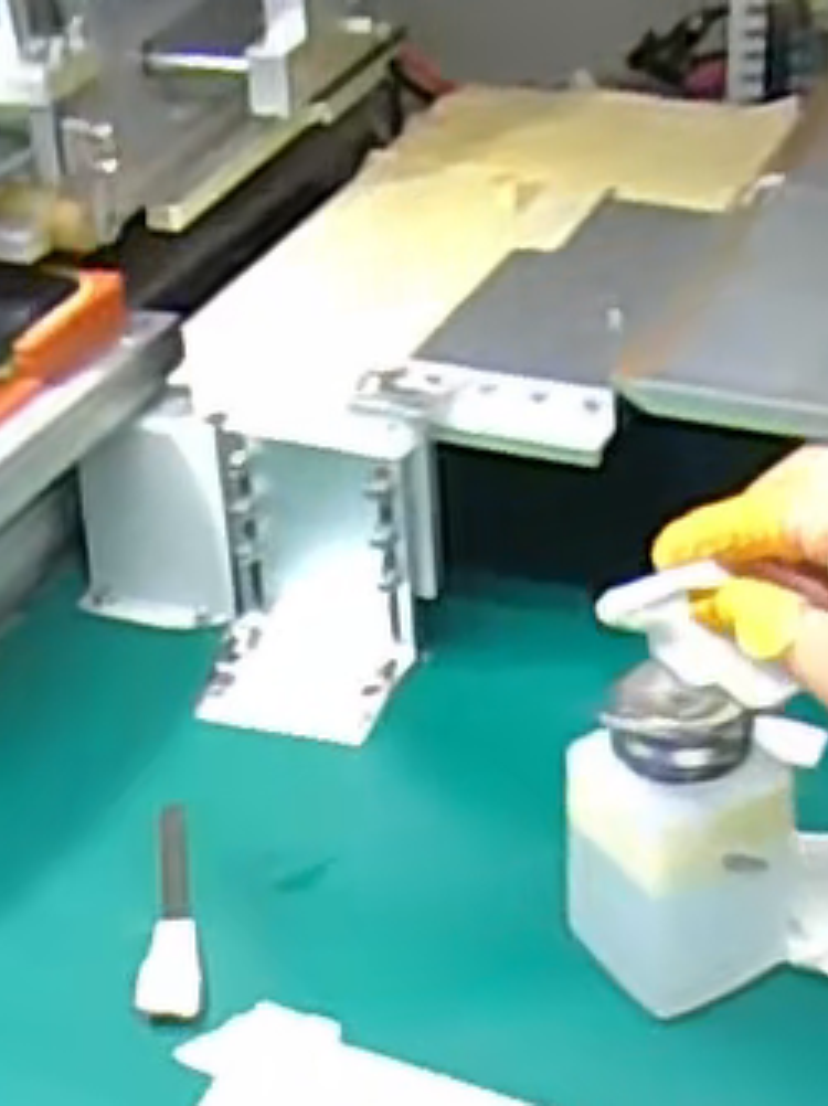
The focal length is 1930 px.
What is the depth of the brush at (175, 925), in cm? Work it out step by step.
Edges: (180, 804), (167, 1022)
Real size across the view ≈ 7.5 cm
Size in pixels = √((180 − 167)² + (1022 − 804)²) = 218 px
Distance from the camera = focal length × real size / size in pixels = 1930 × 7.5 / 218 = 66.4 cm
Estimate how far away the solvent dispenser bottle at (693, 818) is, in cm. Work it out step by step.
Edges: (656, 660), (656, 1017)
Real size across the view ≈ 10.9 cm
Size in pixels = 1017 − 660 = 357 px
Distance from the camera = focal length × real size / size in pixels = 1930 × 10.9 / 357 = 58.9 cm
